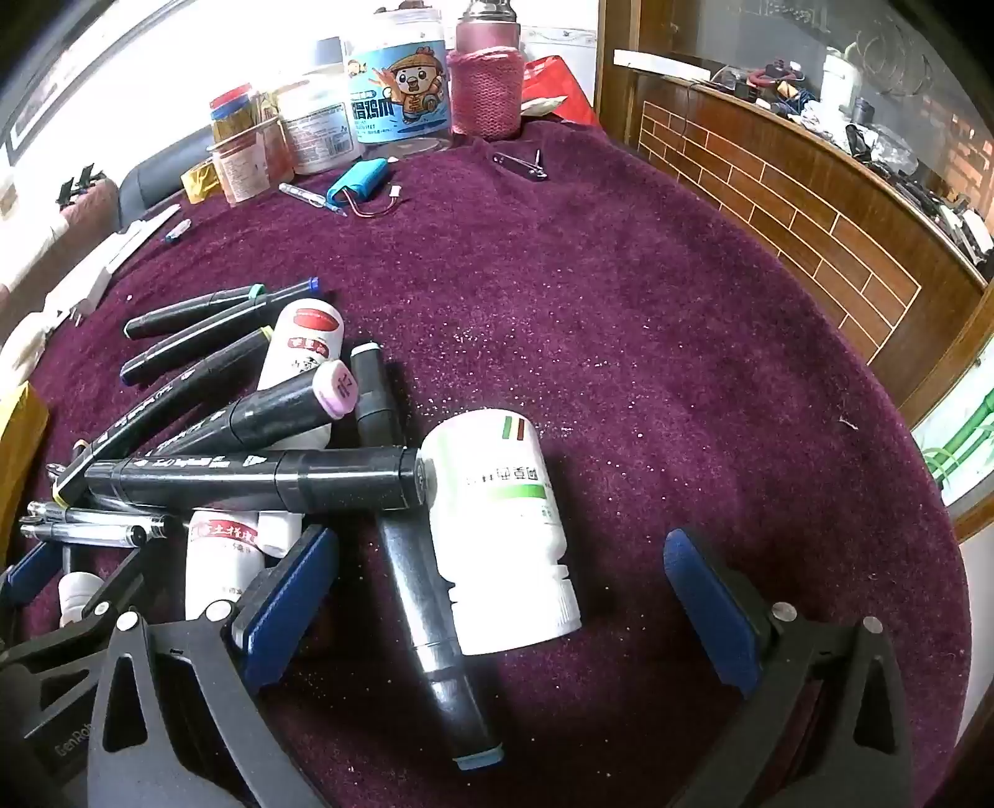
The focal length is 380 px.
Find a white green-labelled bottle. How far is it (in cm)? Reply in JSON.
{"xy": [504, 529], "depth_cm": 8.3}
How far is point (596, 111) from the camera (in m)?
1.110
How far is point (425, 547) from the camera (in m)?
0.097
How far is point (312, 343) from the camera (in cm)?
12.5
